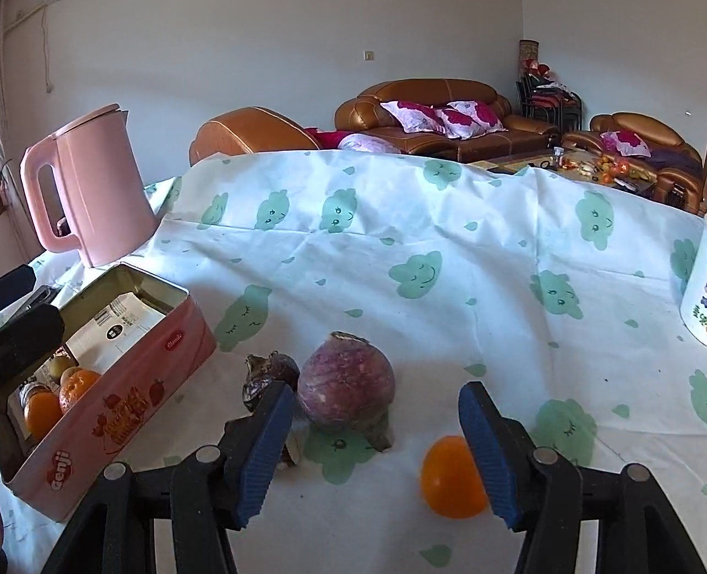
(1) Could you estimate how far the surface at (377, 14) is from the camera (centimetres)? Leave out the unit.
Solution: 225.0
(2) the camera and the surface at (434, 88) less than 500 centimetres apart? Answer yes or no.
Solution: yes
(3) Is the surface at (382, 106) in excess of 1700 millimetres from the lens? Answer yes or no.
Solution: yes
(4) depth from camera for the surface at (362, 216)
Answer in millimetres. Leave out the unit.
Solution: 369
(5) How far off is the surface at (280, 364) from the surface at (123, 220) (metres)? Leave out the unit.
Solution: 0.389
